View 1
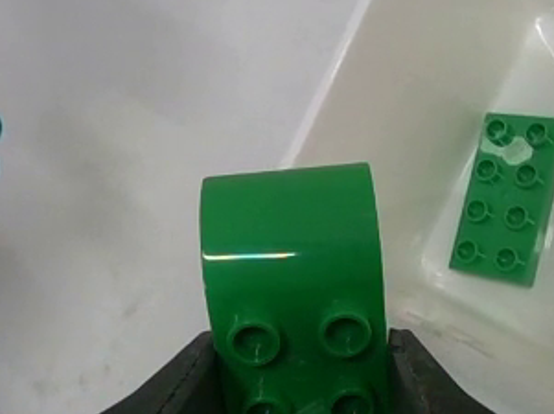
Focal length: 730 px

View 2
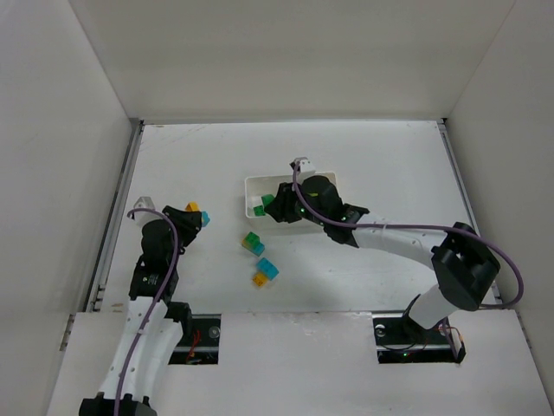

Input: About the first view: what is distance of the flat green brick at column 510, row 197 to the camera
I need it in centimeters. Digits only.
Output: 27.2
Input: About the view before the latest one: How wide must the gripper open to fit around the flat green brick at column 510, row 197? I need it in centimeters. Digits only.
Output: 3.2
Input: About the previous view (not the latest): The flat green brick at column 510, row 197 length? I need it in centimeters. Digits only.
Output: 6.3
